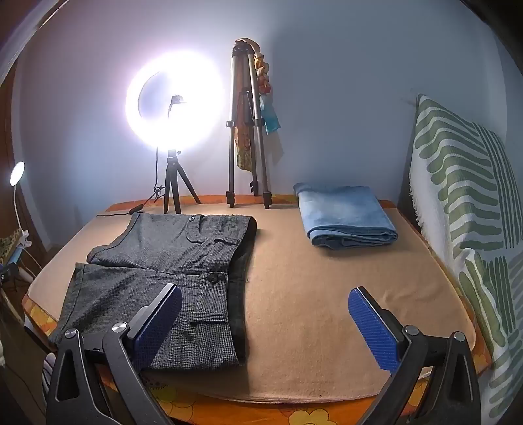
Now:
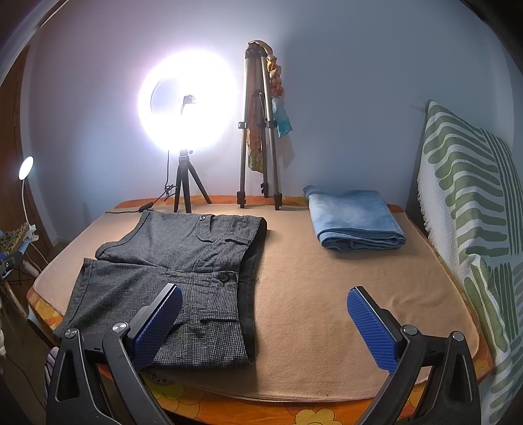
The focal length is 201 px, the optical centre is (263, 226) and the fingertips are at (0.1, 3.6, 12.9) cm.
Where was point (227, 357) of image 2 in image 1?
[217, 359]
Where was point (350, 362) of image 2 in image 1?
[344, 360]
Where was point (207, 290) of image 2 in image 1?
[197, 291]
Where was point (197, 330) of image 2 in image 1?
[186, 332]
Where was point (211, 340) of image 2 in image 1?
[201, 343]
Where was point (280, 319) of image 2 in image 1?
[271, 319]
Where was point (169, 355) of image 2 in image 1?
[160, 359]
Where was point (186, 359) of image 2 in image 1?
[177, 362]
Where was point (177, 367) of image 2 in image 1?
[169, 371]
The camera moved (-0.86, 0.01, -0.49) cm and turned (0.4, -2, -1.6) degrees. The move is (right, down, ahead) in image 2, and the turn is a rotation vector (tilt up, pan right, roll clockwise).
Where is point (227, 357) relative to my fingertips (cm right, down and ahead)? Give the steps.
Same point in image 1: (217, 359)
Lens distortion: too large to triangulate
Estimated depth ≈ 21.3 cm
Right of the camera ≈ -4.6 cm
Down from the camera ≈ 16.6 cm
From the fingertips = (right, down, depth) - fingertips = (-4.6, 16.6, 21.3) - (0.1, 3.6, 12.9) = (-4.7, 13.0, 8.4) cm
Would closing now pinch that exact spot? no
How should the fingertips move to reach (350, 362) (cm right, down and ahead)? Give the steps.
Same point in image 1: (344, 360)
Lens distortion: too large to triangulate
Estimated depth ≈ 21.3 cm
Right of the camera ≈ 12.2 cm
Down from the camera ≈ 18.9 cm
From the fingertips = (right, down, depth) - fingertips = (12.2, 18.9, 21.3) - (0.1, 3.6, 12.9) = (12.1, 15.3, 8.4) cm
Would closing now pinch that exact spot? no
